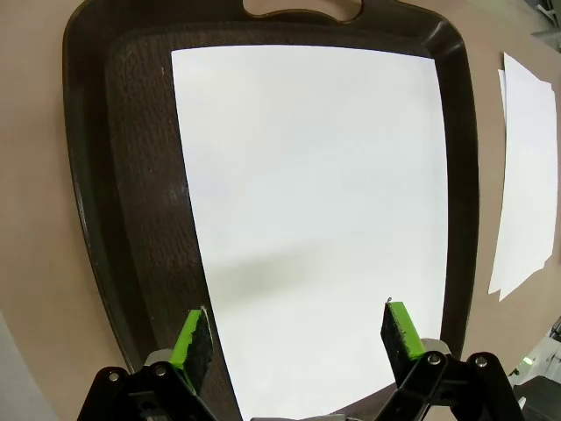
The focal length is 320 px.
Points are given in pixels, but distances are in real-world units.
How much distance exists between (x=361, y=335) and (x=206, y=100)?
0.685ft

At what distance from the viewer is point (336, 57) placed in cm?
19.3

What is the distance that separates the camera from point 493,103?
27.6cm

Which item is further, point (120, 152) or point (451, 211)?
point (451, 211)

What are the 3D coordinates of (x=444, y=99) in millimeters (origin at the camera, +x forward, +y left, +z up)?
(233, -142, 98)

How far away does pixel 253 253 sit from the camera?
0.635 feet

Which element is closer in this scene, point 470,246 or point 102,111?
point 102,111

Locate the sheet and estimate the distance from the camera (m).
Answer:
[316,210], 0.205 m

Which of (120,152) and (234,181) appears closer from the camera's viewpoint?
(120,152)

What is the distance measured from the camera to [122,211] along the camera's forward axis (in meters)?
0.162

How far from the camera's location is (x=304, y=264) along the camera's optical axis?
20.8cm

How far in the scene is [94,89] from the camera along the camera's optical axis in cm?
14.2

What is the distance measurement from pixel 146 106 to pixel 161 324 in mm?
129

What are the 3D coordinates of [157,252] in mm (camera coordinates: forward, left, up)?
(173, 70, -22)

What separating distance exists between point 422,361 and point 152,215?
150 mm

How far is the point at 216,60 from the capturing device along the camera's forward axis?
16.6 cm

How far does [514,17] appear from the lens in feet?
0.941

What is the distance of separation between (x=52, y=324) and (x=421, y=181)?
0.289 meters
